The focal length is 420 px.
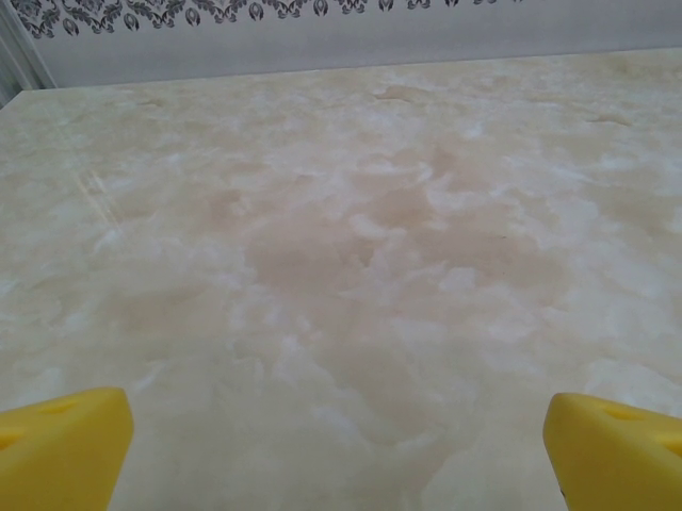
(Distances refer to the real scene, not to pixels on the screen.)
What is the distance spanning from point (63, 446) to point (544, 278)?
0.205 meters

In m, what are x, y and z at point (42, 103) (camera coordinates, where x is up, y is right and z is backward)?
(0.141, -0.265, -0.375)

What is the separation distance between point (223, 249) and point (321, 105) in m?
0.162

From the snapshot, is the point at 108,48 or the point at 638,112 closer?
the point at 638,112

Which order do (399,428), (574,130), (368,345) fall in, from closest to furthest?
(399,428), (368,345), (574,130)

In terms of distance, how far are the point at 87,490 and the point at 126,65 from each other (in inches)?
16.68

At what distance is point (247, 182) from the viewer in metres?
0.277

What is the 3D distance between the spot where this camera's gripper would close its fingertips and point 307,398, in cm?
8.7

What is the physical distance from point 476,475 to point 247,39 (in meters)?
0.391

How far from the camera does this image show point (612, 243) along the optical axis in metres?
0.219

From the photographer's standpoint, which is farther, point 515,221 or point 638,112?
point 638,112

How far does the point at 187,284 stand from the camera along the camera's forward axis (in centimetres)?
22.3

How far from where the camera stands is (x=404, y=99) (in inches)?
13.12

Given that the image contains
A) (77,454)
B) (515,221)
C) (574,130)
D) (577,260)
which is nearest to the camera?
(77,454)

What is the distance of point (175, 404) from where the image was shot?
0.179 m

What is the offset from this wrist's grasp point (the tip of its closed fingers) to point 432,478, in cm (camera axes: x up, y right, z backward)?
(-4.6, 3.5, -5.8)

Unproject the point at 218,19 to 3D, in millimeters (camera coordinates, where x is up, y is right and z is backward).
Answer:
(216, -104, -374)

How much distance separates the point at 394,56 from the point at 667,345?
330 mm

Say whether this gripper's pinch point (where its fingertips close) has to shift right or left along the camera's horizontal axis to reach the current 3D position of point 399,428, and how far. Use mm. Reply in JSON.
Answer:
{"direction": "right", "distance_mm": 25}

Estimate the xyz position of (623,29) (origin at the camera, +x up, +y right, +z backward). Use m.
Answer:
(0.210, 0.265, -0.380)

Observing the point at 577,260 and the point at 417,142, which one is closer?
the point at 577,260

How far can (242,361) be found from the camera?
190mm

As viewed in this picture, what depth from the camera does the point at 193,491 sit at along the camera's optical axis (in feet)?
0.510

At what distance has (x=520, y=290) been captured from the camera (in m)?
0.204

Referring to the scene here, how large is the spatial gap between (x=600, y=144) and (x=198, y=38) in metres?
0.346

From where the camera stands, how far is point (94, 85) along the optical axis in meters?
0.414

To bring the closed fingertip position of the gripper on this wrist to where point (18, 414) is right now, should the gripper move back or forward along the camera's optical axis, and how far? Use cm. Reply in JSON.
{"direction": "back", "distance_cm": 1.8}
